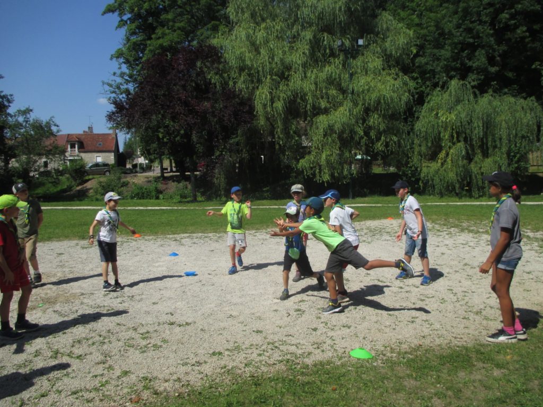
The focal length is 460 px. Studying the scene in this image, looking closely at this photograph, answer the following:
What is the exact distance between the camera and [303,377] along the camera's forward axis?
4.94 metres

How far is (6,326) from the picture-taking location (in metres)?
6.09

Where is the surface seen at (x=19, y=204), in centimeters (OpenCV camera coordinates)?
(-484, 2, 877)

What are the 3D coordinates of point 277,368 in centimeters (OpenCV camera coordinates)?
(6, 186, 517)

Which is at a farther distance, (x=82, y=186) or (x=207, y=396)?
(x=82, y=186)

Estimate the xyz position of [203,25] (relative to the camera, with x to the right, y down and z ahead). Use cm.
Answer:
(-534, -1394, 3581)

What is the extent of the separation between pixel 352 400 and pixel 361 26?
27570mm

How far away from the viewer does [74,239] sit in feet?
48.4

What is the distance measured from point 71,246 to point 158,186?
22834 millimetres

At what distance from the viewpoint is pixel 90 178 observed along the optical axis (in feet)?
145

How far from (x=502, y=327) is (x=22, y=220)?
334 inches

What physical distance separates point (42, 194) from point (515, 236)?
131 feet

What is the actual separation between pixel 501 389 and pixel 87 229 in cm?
1576

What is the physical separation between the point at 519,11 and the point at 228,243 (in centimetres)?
2644

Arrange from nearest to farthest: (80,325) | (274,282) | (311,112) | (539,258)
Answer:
(80,325), (274,282), (539,258), (311,112)

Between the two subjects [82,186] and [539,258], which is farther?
[82,186]

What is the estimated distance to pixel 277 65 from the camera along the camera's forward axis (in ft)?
87.6

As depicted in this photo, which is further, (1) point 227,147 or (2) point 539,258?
(1) point 227,147

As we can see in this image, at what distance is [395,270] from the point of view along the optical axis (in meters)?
9.59

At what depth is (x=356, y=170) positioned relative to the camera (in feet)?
96.8

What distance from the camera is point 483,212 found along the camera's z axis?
63.0ft

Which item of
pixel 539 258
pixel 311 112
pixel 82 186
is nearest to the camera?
pixel 539 258

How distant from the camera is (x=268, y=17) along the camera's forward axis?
28031 millimetres
